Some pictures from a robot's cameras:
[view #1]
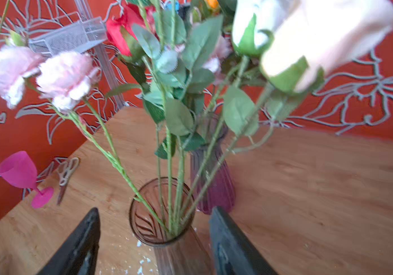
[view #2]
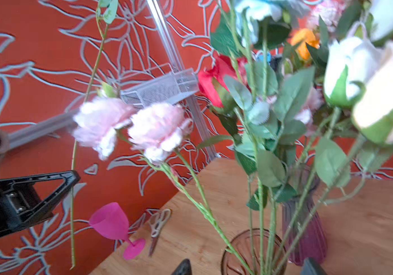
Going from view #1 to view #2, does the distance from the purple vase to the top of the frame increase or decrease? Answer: increase
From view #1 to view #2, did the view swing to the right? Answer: no
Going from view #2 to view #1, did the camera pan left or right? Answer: right
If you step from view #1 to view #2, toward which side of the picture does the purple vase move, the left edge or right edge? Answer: right edge
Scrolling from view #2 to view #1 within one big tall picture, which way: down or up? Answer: down
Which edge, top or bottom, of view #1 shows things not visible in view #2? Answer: bottom
